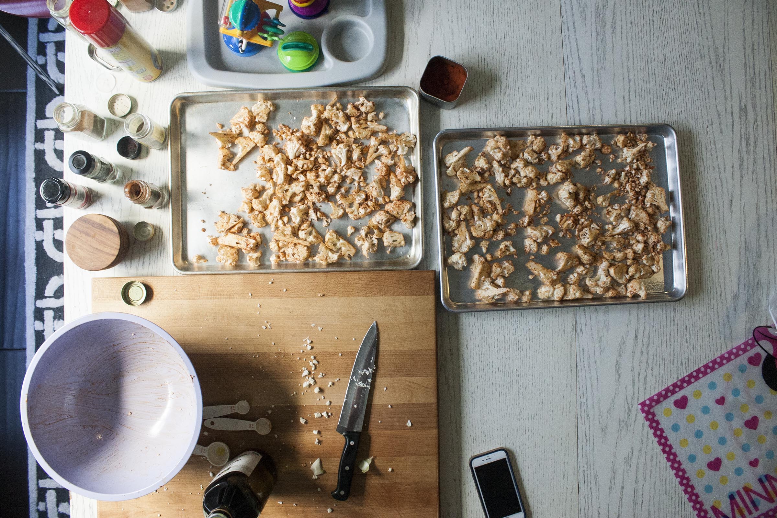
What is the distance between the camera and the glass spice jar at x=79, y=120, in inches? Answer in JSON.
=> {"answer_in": 33.9}
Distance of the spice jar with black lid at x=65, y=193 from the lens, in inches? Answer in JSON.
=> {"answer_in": 33.4}
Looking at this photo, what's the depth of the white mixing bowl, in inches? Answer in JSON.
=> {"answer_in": 32.0}
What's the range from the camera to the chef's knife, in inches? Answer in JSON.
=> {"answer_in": 34.0}
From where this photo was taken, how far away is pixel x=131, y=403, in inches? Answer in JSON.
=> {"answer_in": 32.1}
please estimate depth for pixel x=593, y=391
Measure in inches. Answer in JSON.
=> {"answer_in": 37.0}
